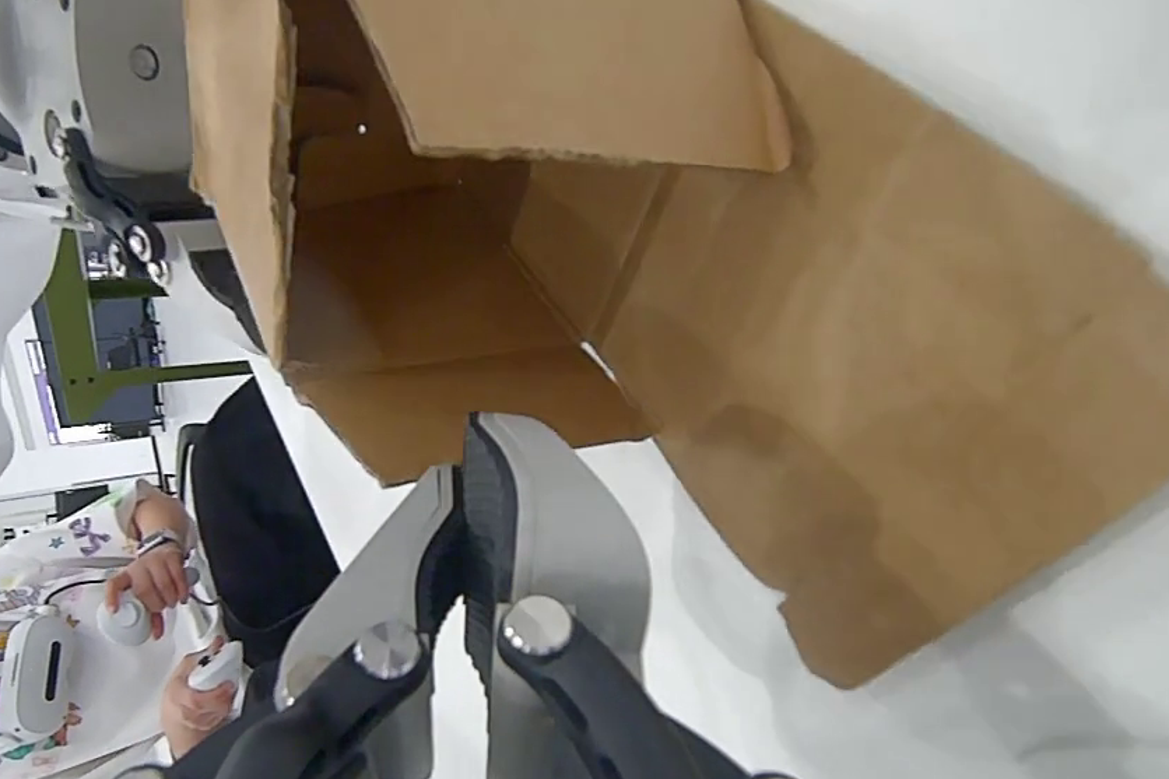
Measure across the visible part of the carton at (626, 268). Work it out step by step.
Actual size ≈ 17.0 cm
Edges: (188, 33), (1103, 525)
Size in the image = √((1103 − 188)² + (525 − 33)²) = 1039 px
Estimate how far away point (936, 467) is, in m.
0.10
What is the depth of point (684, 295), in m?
0.14
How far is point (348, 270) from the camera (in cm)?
17.1
